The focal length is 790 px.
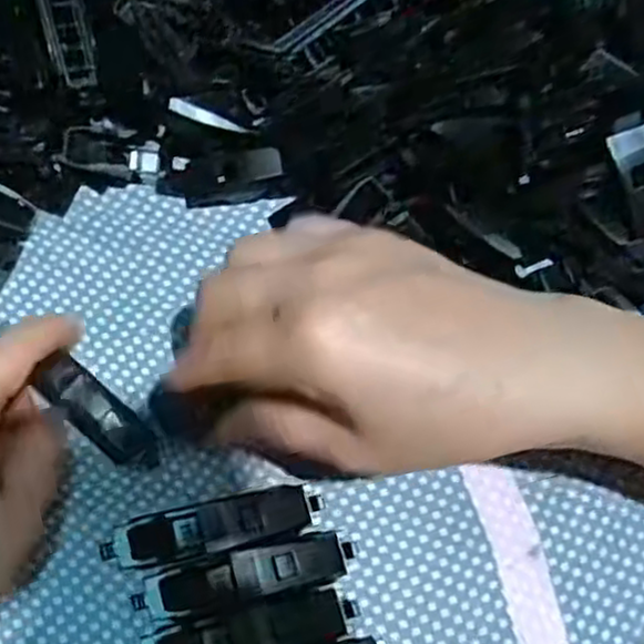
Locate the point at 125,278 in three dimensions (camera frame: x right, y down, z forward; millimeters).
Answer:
(-82, -18, 320)

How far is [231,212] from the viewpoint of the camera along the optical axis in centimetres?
33.7

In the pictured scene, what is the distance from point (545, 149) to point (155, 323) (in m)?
0.165

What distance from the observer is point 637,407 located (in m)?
0.256

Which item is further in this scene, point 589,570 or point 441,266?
point 589,570

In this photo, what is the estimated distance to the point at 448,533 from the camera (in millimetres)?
305

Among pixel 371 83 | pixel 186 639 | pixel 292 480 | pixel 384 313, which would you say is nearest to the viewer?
pixel 384 313

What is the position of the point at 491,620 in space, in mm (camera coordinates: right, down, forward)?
(60, 109, 297)

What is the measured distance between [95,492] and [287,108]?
17.3 centimetres

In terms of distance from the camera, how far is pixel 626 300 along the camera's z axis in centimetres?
32.9

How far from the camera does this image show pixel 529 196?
0.323 m

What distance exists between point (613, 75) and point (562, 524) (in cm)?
18.5

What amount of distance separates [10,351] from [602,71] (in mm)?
265

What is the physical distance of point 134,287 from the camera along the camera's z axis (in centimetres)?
31.9

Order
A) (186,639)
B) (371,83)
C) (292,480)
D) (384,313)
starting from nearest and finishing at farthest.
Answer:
(384,313)
(186,639)
(292,480)
(371,83)

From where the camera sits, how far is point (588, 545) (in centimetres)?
31.3

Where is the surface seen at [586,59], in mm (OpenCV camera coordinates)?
(106, -108, 357)

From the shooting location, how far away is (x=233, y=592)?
27.7cm

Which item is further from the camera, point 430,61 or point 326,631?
point 430,61

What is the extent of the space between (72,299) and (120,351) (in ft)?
0.100

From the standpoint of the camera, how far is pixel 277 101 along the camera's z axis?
13.05 inches

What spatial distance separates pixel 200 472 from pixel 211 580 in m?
0.042

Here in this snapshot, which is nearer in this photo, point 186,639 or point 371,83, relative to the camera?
point 186,639
